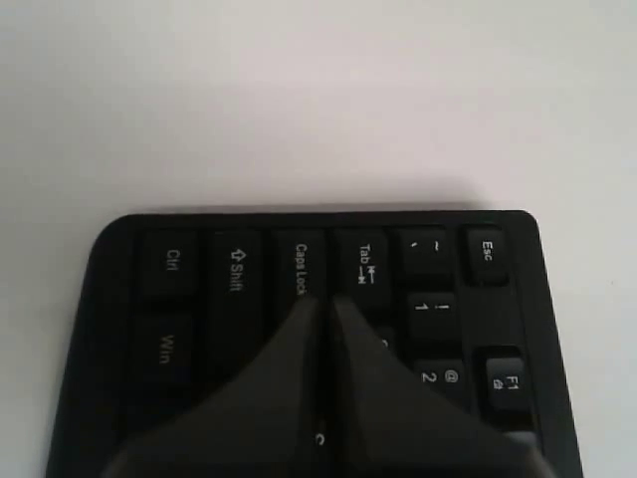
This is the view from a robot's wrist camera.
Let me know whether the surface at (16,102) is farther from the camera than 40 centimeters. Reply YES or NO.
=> NO
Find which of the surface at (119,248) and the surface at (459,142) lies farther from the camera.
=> Seen from the camera, of the surface at (119,248) and the surface at (459,142) the further one is the surface at (459,142).
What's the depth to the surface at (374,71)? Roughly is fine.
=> From where the picture was taken, the surface at (374,71) is about 19 centimeters away.
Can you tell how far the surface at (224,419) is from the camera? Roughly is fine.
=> The distance from the camera to the surface at (224,419) is 6 centimeters.
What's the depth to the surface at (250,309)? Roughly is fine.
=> As far as I can tell, the surface at (250,309) is 14 centimeters from the camera.
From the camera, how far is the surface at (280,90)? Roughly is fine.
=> Seen from the camera, the surface at (280,90) lies at a depth of 19 centimeters.
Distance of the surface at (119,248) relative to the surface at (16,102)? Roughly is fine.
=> As the crow flies, the surface at (16,102) to the surface at (119,248) is 7 centimeters.
